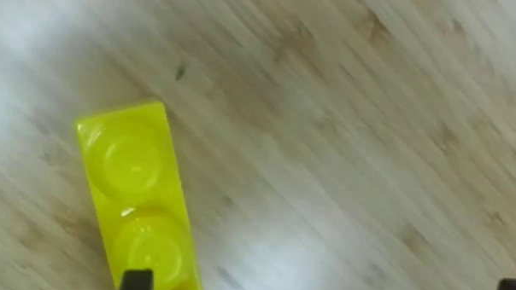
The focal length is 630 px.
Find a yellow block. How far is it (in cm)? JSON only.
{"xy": [135, 175], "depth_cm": 19.3}
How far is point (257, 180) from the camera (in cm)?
25.6
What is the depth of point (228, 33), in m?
0.241
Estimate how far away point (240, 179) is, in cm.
25.5
